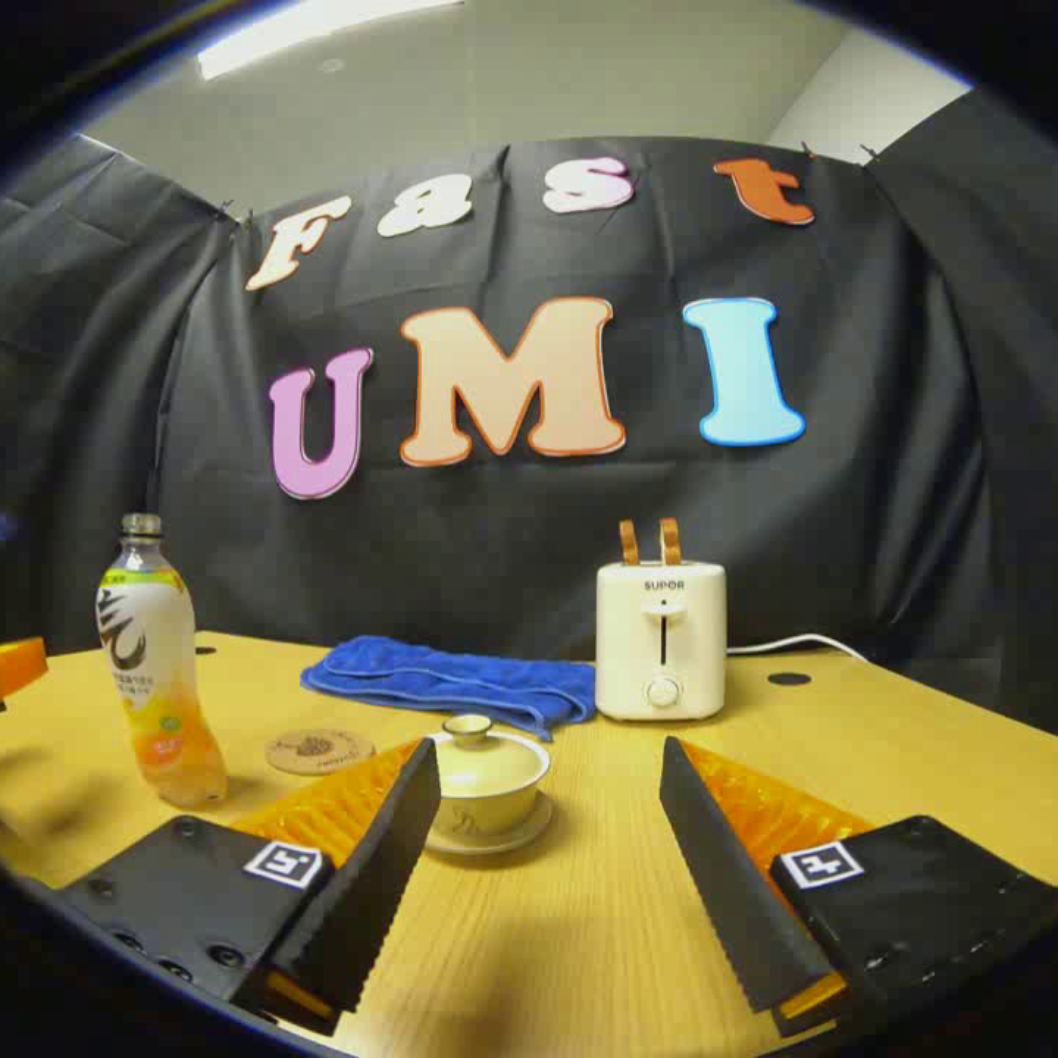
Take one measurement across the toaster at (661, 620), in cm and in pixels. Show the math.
Physical size ≈ 13.3 cm
Edges: (595, 620), (726, 620)
Size in pixels = 726 - 595 = 131 px
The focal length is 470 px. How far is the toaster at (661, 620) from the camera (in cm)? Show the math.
Distance = focal length · physical size / size in pixels = 470 · 13.3 / 131 = 47.7 cm
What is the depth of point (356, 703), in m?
0.49
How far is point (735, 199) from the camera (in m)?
0.75
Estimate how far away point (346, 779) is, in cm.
10.7
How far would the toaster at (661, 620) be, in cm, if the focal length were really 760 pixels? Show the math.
Distance = focal length · physical size / size in pixels = 760 · 13.3 / 131 = 77.2 cm
